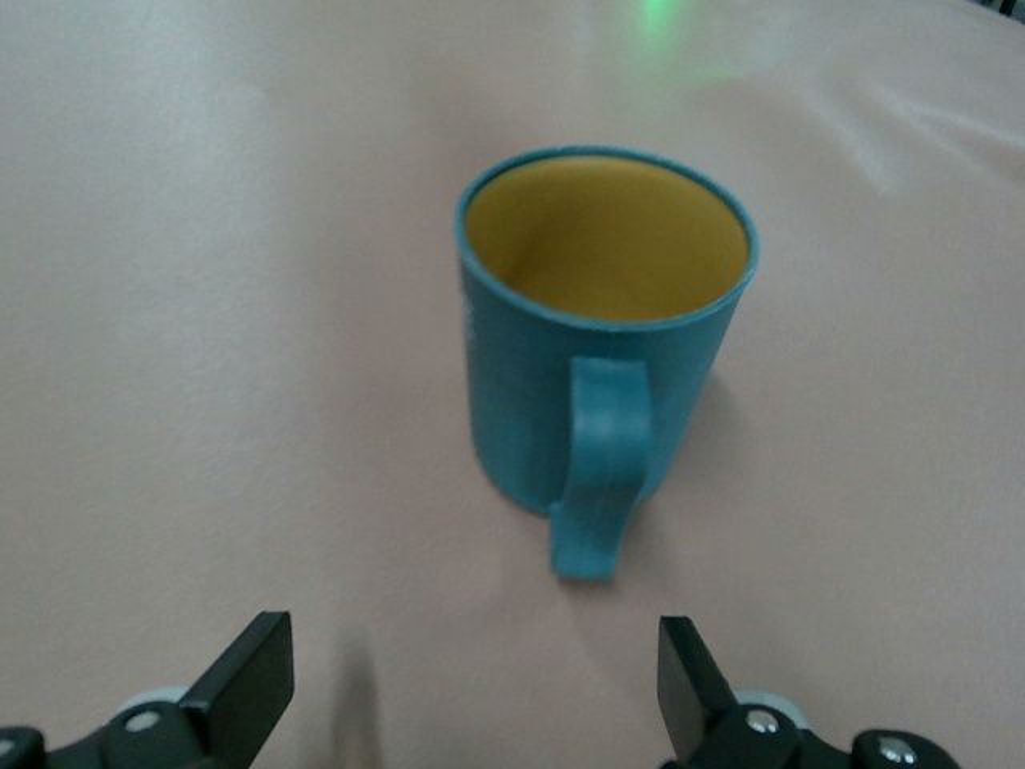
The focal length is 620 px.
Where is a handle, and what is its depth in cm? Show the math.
Location: (610, 396)
Endpoints: (568, 464), (646, 475)
Apparent size = √((646 − 568)² + (475 − 464)²) = 79 px
Real size ≈ 1.8 cm
Distance = focal length × real size ÷ apparent size = 620 × 1.8 ÷ 79 = 14.1 cm
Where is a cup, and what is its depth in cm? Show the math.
Location: (610, 260)
Endpoints: (497, 487), (643, 152)
Apparent size = √((643 − 497)² + (487 − 152)²) = 365 px
Real size ≈ 11.6 cm
Distance = focal length × real size ÷ apparent size = 620 × 11.6 ÷ 365 = 19.7 cm
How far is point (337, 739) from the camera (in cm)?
16.6
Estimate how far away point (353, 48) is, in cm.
47.0
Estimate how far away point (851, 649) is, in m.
0.19
